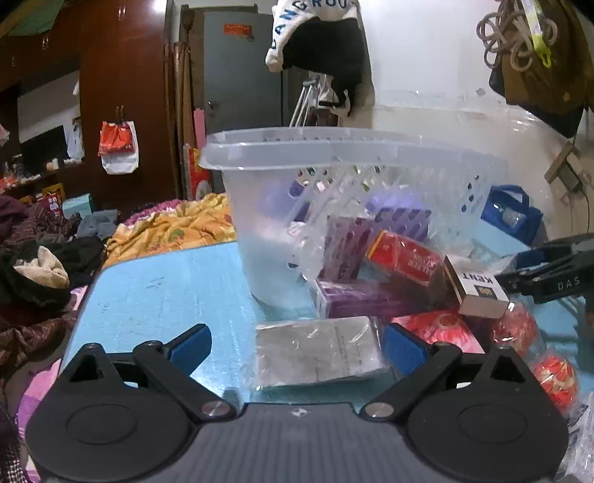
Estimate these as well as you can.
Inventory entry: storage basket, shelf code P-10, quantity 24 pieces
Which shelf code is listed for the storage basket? P-10
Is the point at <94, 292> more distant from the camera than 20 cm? yep
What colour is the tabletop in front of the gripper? Light blue
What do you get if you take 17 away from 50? Taking 17 away from 50 leaves 33.
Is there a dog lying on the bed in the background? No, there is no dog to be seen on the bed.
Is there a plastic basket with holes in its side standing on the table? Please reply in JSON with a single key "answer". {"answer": "yes"}
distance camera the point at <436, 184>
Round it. 19 cm
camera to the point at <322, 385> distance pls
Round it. 16 cm
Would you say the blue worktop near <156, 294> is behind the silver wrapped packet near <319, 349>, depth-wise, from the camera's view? yep
